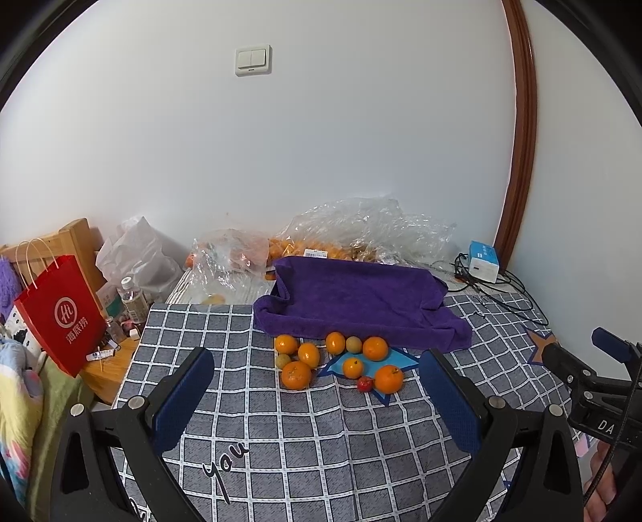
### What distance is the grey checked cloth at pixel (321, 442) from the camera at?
Roughly 0.247 m.

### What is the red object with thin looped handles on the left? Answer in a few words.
A red paper bag

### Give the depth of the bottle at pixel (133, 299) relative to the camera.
Roughly 0.455 m.

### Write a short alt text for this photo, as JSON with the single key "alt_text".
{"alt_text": "Small round fruits and a folded purple cloth on a grey checked cloth, with dark robot grippers in the foreground"}

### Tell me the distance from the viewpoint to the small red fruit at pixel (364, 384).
Roughly 0.313 m.

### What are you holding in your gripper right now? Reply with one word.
Nothing

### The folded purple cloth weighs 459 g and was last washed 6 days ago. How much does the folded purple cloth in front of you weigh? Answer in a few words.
459 g

